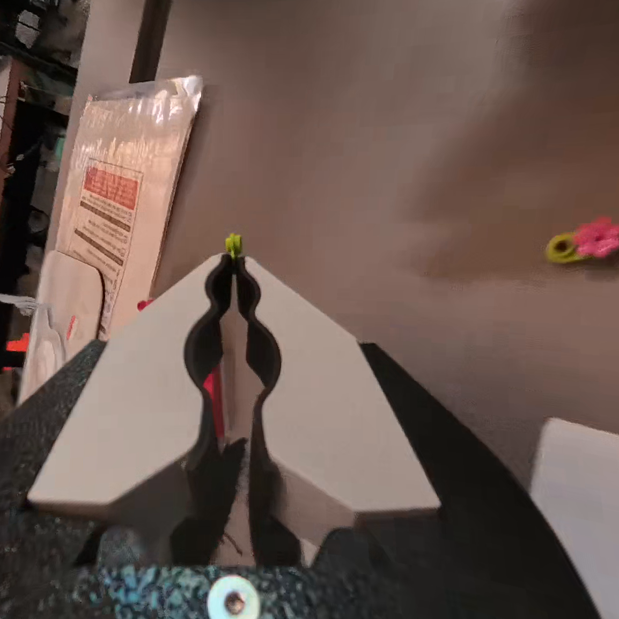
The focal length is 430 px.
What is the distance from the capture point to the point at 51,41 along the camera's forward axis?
3.10 m

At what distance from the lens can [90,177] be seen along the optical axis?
359 millimetres

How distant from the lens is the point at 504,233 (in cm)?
14.4

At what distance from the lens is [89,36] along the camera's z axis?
0.40m

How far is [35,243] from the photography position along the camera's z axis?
217.0 cm

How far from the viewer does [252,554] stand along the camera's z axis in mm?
196

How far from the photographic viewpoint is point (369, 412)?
8.3cm

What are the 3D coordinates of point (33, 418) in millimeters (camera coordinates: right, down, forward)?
(-49, 20, 69)

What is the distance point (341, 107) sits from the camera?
0.19 meters

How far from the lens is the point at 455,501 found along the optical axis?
7.0 centimetres

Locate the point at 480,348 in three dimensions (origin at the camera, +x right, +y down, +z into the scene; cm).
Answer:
(5.0, 1.2, 14.5)

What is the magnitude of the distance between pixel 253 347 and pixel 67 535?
60mm

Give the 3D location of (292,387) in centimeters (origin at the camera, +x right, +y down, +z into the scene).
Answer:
(-0.4, 1.5, 8.5)
